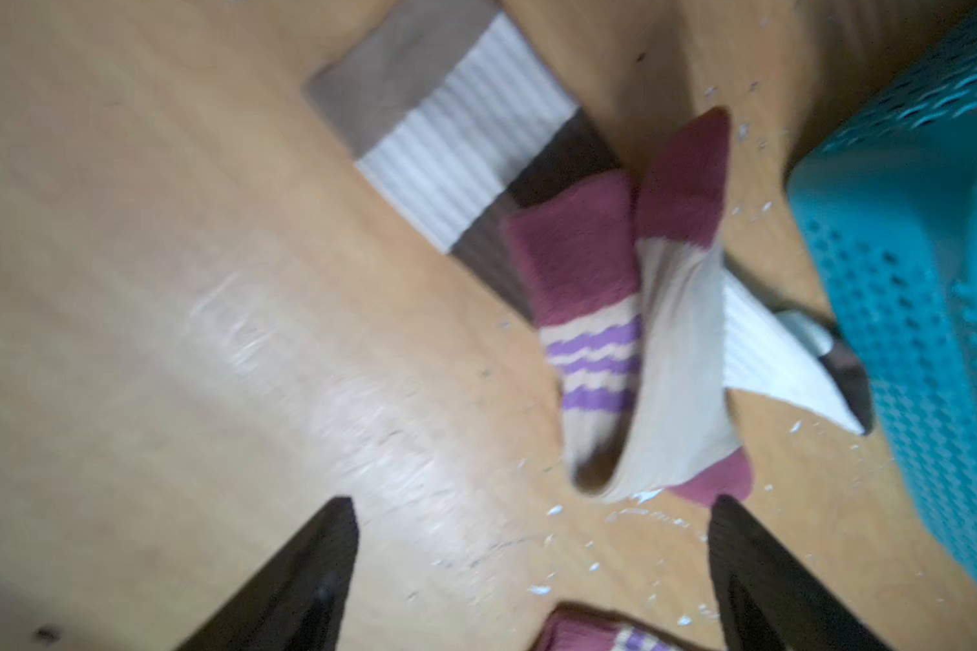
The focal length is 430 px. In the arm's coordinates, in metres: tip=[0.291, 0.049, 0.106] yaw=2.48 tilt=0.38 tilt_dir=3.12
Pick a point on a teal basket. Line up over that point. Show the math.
Teal basket: pixel (913, 189)
Going straight down, the gripper lands at: (446, 336)
Gap right in the image ≈ 0.139 m
Gap up in the image ≈ 0.060 m
Image right, in the arm's axes = (cos(yaw), sin(yaw)) = (cos(2.48), sin(2.48)) = (-0.789, 0.614)
Image up, in the arm's axes = (-sin(yaw), cos(yaw)) = (-0.614, -0.789)
Move = gap right · image right + gap up · image up = 0.139 · (-0.789, 0.614) + 0.060 · (-0.614, -0.789) = (-0.147, 0.038) m
Target = tip + move = (0.291, 0.049) + (-0.147, 0.038) = (0.144, 0.087) m
Distance to move = √((-0.147)² + 0.038²) = 0.152 m
Lined up before the move (within 0.02 m)? 0.152 ≥ 0.02, so no
